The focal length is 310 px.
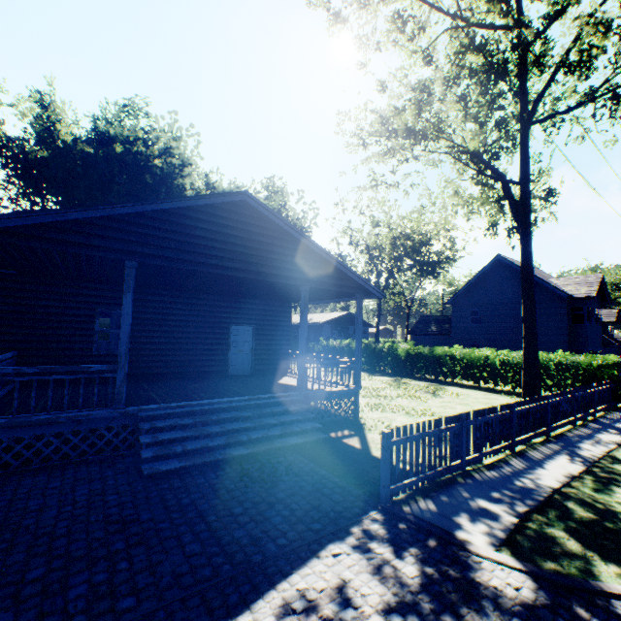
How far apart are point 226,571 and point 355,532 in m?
1.90

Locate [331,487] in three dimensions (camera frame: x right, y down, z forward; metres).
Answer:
(0.40, 3.41, 5.97)

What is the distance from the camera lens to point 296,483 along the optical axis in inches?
239

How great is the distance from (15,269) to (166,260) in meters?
4.93

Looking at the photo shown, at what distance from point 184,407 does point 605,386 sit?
683 inches

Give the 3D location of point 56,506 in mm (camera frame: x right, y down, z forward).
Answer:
(-4089, 3167, 5004)

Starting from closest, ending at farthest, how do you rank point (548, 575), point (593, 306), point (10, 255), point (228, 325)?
point (548, 575) → point (10, 255) → point (228, 325) → point (593, 306)

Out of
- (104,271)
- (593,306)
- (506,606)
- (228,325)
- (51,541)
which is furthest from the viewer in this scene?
(593,306)

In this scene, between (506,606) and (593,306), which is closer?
(506,606)

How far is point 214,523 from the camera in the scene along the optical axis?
473cm

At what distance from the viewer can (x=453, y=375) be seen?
2050 centimetres

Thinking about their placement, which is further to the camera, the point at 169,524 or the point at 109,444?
the point at 109,444

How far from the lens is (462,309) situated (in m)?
33.1

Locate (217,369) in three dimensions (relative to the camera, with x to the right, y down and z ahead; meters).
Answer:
(-4.00, 2.53, 13.40)

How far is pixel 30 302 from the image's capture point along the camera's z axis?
9977 mm

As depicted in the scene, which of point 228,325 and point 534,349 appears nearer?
point 228,325

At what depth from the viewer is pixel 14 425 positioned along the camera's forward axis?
5945mm

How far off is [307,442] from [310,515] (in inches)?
133

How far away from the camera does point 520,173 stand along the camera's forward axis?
15.0 meters

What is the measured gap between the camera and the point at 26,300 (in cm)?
993

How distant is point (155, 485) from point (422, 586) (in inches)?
186

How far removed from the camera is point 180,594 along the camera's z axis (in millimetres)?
3432

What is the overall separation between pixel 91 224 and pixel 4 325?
19.2 ft
